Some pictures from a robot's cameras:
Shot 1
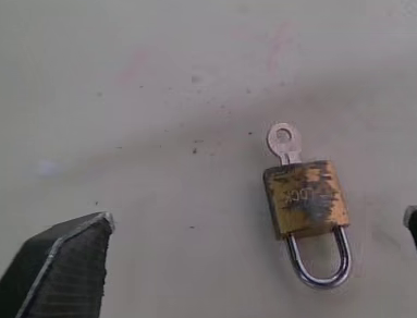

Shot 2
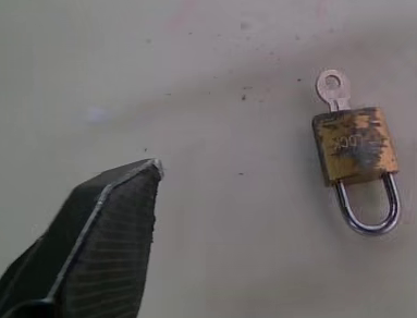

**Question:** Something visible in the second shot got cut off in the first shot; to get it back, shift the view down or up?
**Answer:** down

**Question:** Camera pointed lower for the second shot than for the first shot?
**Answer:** yes

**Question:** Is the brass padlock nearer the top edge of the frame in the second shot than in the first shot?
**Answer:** yes

